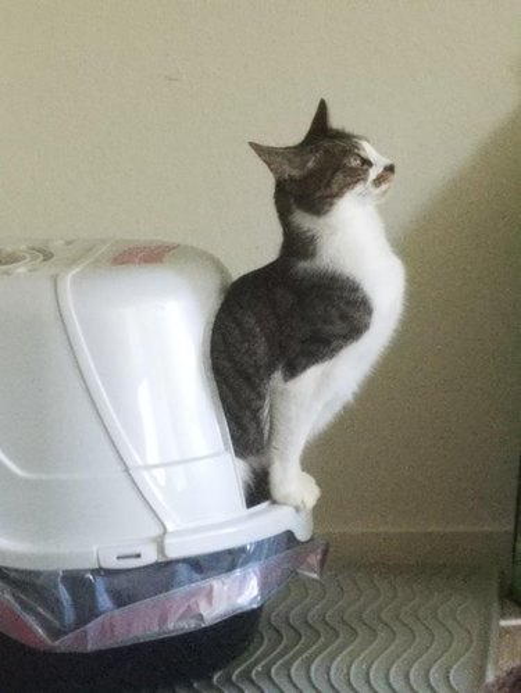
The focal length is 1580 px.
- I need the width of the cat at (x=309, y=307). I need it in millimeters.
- Approx. 156 mm.
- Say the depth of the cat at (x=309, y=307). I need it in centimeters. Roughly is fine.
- Approx. 143 cm.
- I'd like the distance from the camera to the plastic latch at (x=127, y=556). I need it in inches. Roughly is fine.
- Approx. 53 in.
